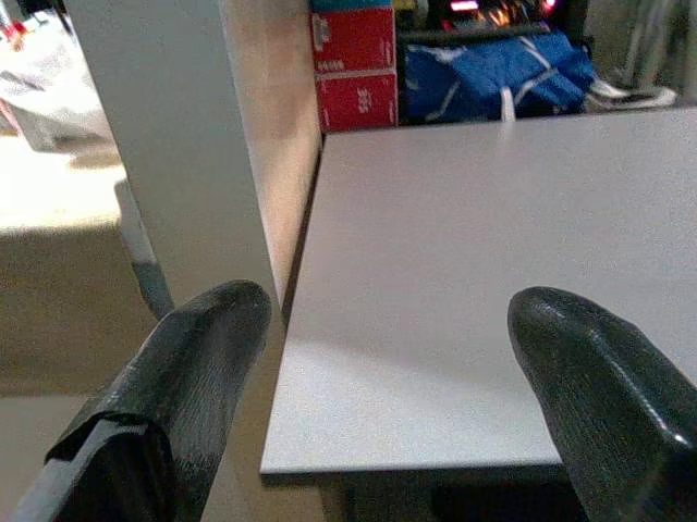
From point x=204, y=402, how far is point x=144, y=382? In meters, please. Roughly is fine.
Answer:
around 0.01 meters
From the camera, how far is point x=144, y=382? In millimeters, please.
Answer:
around 62 millimeters
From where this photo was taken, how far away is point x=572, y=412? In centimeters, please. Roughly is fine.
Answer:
around 8 centimeters
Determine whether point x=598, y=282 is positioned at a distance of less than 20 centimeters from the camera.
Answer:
no
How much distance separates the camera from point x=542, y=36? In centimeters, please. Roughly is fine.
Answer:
around 87 centimeters
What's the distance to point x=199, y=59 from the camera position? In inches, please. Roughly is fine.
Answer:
around 10 inches
